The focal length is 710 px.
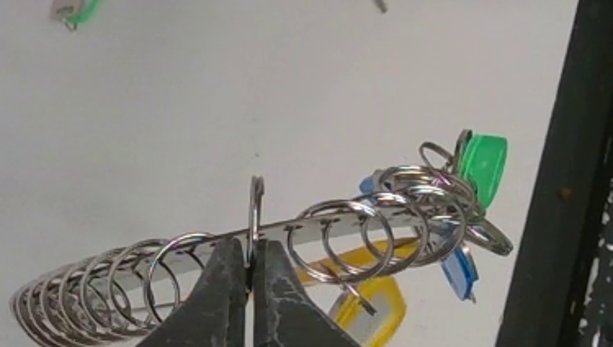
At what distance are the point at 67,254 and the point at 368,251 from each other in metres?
0.32

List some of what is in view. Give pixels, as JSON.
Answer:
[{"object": "keyring", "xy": [103, 290]}]

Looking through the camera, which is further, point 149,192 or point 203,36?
point 203,36

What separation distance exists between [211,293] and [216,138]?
0.35m

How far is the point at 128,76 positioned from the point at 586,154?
299 millimetres

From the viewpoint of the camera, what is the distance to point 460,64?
0.46 metres

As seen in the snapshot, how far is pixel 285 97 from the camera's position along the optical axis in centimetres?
46.1

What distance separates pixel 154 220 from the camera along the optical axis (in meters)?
0.45

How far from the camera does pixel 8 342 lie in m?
0.43

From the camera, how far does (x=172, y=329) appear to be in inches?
3.71

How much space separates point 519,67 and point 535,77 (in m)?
0.01

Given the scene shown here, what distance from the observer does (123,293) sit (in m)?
0.16

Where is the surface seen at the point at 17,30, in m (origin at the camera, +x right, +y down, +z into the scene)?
(-0.212, -0.105, 0.503)

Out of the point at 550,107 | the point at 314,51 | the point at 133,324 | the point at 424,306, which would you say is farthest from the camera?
the point at 314,51

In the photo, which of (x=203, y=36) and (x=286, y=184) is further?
(x=203, y=36)

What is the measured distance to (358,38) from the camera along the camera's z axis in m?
0.47

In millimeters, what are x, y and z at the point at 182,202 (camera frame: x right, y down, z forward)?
(-80, 18, 447)

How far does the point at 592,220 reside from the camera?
417 millimetres
